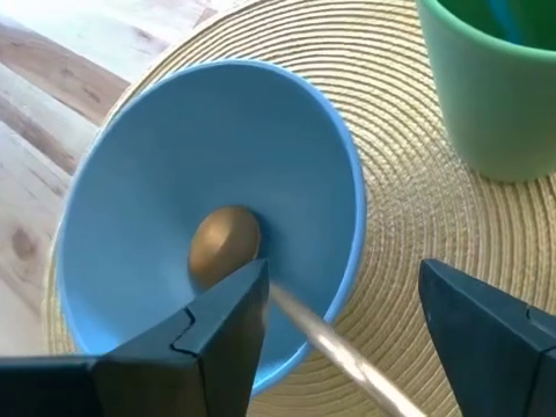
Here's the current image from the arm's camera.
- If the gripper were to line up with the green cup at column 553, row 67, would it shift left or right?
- Right
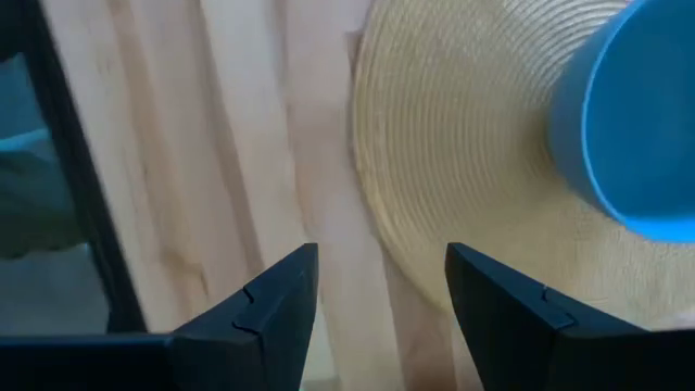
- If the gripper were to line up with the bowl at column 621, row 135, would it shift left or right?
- Right
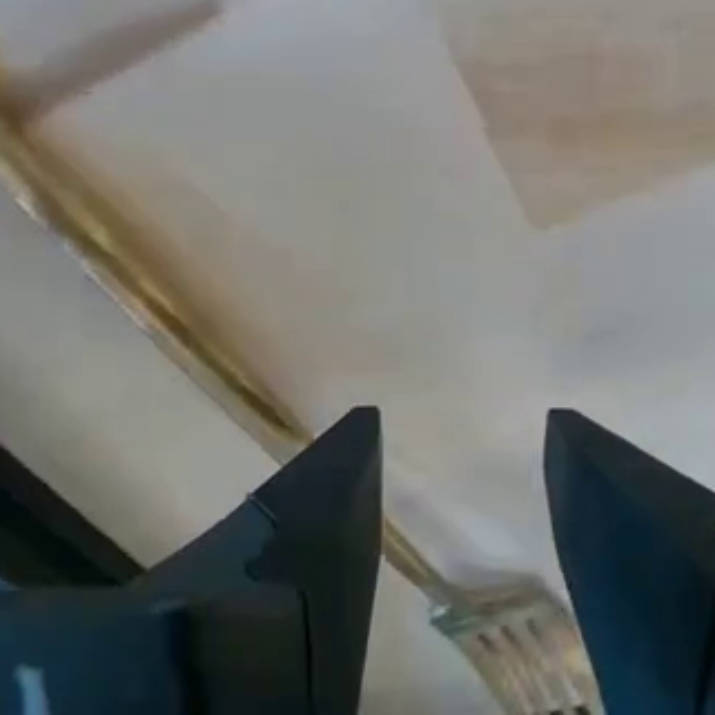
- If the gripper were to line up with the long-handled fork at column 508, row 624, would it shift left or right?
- Right
